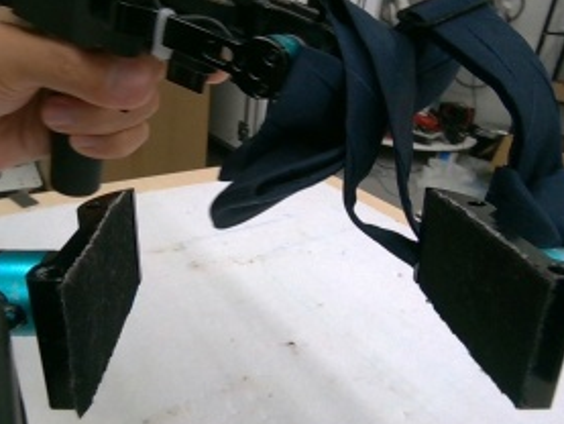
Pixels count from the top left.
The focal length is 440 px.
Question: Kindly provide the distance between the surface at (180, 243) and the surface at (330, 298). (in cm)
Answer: About 16.0 cm

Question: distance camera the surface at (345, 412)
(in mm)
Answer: About 286 mm

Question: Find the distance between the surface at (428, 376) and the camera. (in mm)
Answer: About 326 mm

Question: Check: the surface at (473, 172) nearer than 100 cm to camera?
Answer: No

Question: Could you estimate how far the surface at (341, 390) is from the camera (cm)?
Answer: About 30.2 cm

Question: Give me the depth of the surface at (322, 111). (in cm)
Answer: About 11.4 cm

